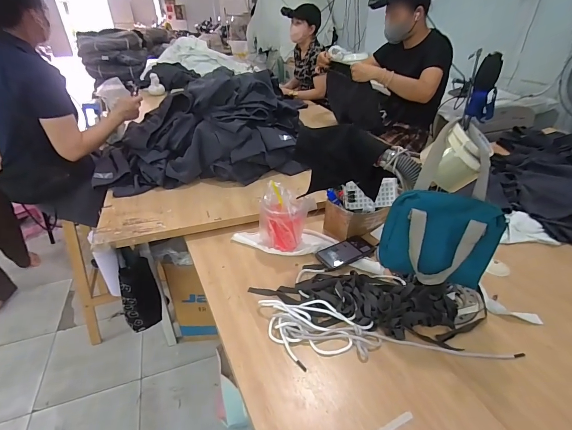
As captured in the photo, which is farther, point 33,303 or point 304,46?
point 304,46

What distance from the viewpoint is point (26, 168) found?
3.292 ft

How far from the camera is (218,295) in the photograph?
2.428ft

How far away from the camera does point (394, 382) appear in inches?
22.31

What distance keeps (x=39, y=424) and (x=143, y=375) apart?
0.38 metres

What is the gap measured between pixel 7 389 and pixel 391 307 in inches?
66.11

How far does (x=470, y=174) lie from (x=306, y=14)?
1.94 m

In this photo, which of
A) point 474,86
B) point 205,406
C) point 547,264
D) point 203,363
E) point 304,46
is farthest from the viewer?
point 304,46

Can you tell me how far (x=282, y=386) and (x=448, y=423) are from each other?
0.912ft

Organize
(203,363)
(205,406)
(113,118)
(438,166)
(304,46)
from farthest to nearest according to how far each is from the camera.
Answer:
(304,46) > (203,363) > (205,406) > (113,118) > (438,166)

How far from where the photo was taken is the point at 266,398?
539mm

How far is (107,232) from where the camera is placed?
869 millimetres

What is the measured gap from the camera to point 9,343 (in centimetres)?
151.8

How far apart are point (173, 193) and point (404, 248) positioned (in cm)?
79.2

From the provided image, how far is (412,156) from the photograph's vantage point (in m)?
0.64

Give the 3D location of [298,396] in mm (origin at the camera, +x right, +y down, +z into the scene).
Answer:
(21, 315, 545)

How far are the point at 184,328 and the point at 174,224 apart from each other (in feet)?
2.63

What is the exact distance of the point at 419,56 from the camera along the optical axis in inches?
58.43

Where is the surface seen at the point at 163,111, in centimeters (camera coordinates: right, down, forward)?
(-44.5, -37.4, 113.7)

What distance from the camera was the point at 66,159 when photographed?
1033 mm

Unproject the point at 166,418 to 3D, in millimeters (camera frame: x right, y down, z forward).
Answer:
(-464, 792, 1218)

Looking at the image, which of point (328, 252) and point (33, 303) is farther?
point (33, 303)

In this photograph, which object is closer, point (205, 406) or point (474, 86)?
point (474, 86)
